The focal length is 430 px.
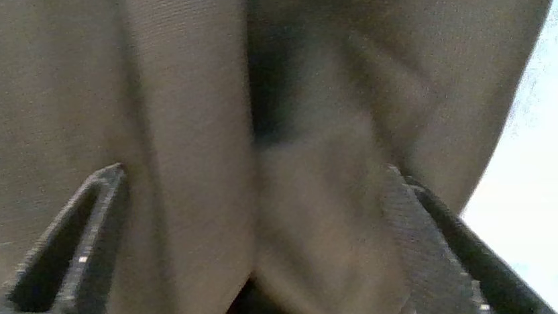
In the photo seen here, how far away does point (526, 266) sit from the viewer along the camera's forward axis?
16.8cm

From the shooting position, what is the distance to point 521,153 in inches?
6.14

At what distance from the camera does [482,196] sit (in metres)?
0.164

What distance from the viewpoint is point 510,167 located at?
159 millimetres

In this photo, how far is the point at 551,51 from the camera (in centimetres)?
14.3
